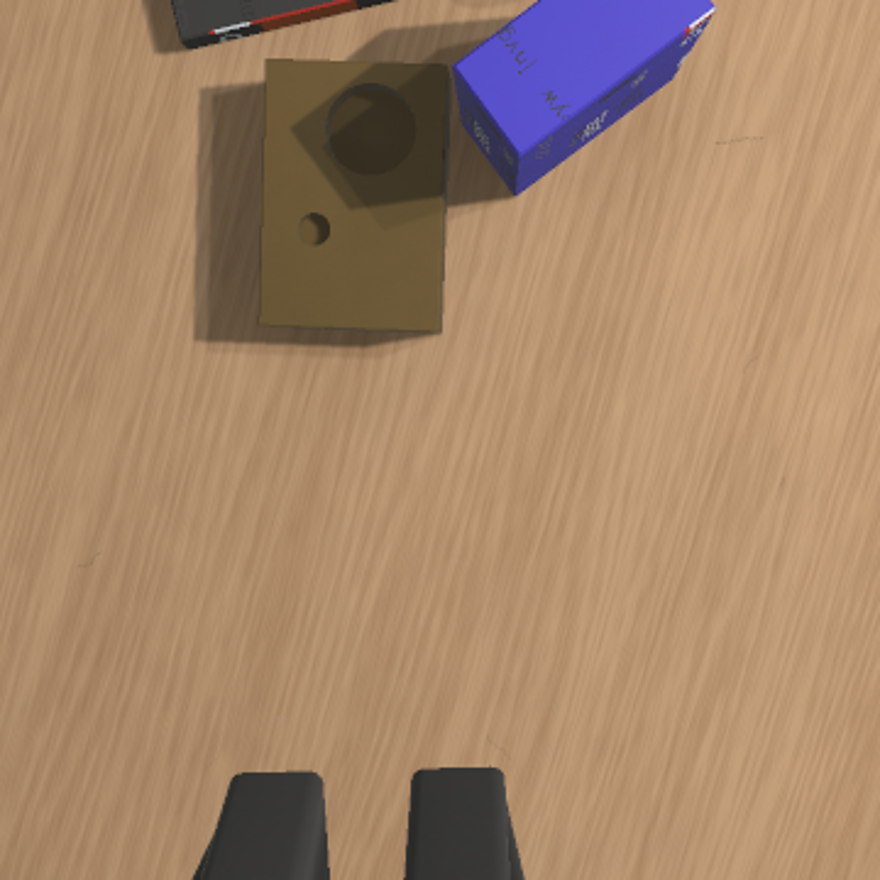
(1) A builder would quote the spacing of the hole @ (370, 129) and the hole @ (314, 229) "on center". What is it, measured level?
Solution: 0.037 m.
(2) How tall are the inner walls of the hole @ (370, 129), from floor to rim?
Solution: 0.012 m.
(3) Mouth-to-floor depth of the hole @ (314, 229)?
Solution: 0.006 m.
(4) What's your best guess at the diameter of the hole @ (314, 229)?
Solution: 0.011 m.
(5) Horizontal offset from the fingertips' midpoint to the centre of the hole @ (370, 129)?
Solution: 0.117 m.
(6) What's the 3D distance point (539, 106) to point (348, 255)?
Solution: 0.094 m.
